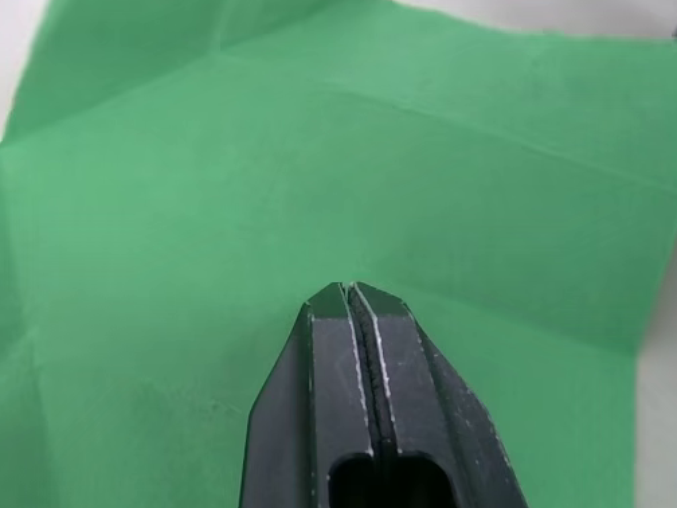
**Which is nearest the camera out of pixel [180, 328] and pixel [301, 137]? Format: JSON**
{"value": "pixel [180, 328]"}

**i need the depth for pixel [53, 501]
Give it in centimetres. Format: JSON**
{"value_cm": 8.2}

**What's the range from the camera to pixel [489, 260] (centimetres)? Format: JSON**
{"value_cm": 11.1}

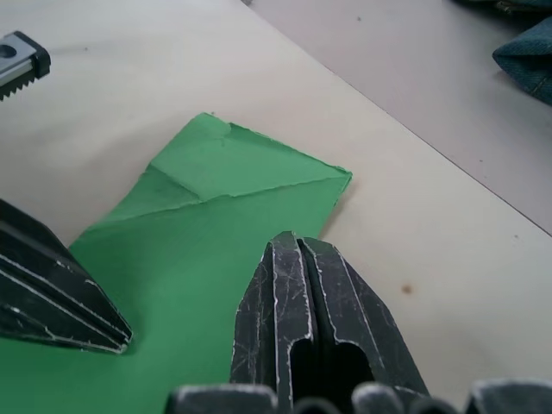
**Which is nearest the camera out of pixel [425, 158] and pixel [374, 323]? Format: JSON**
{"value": "pixel [374, 323]"}

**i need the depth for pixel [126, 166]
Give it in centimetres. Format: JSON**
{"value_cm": 16.0}

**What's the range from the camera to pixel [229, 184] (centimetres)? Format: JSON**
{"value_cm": 14.3}

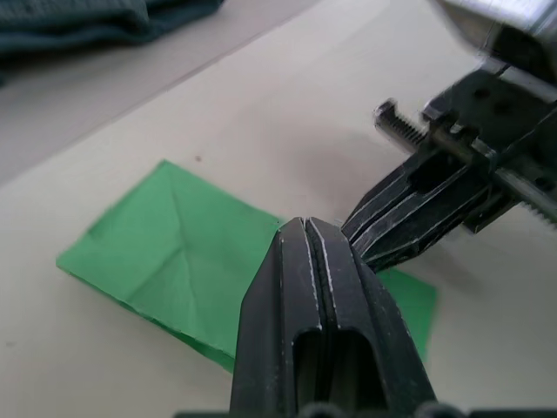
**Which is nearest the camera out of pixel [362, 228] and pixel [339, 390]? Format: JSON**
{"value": "pixel [339, 390]"}

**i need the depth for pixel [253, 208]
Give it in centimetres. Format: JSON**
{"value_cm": 18.9}

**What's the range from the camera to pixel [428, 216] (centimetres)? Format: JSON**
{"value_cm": 13.1}

